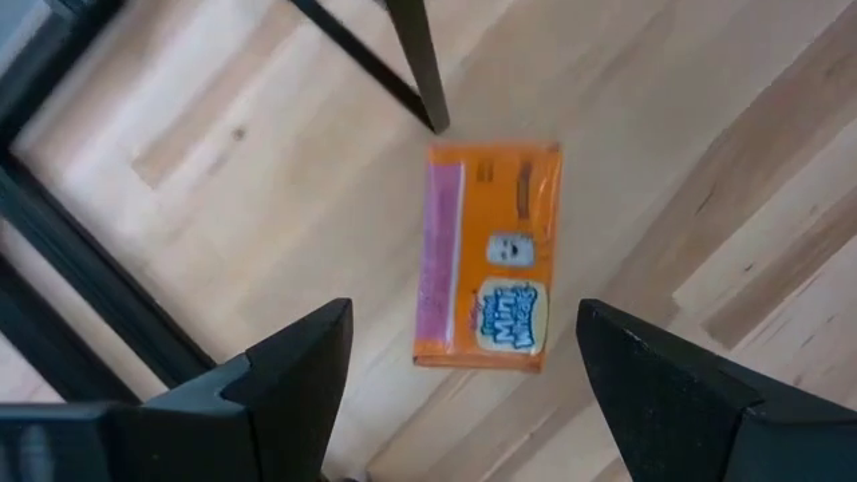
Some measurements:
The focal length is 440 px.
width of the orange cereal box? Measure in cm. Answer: 3.8 centimeters.
